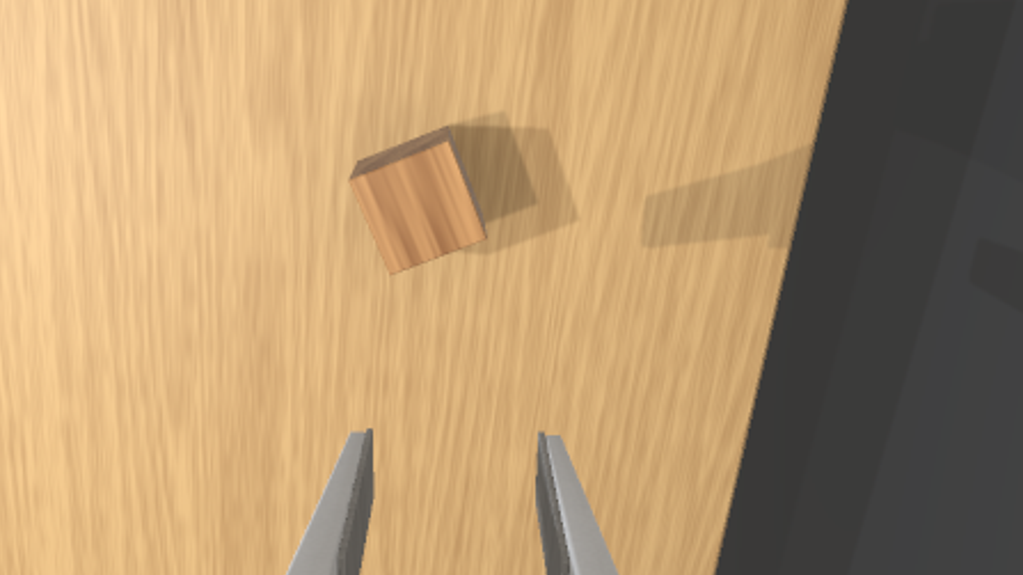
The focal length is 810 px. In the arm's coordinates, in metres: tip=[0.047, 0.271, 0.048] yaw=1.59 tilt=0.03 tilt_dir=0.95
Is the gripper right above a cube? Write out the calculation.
Cube: pixel (417, 200)
Going straight down, the gripper lands at: (447, 258)
Offset right in the picture: about -0.010 m
Offset up in the picture: about 0.030 m
Picture right, in the arm's axes = (cos(yaw), sin(yaw)) = (cos(1.59), sin(1.59)) = (-0.019, 1.000)
Picture up, in the arm's axes = (-sin(yaw), cos(yaw)) = (-1.000, -0.019)
Move = offset right * picture right + offset up * picture up = -0.010 * (-0.019, 1.000) + 0.030 * (-1.000, -0.019) = (-0.030, -0.011) m
Target = tip + move = (0.047, 0.271) + (-0.030, -0.011) = (0.017, 0.260) m
Length of the move = sqrt((-0.030)^2 + (-0.011)^2) = 0.032 m
Lined up (within 0.02 m)? 0.032 >= 0.02, so no
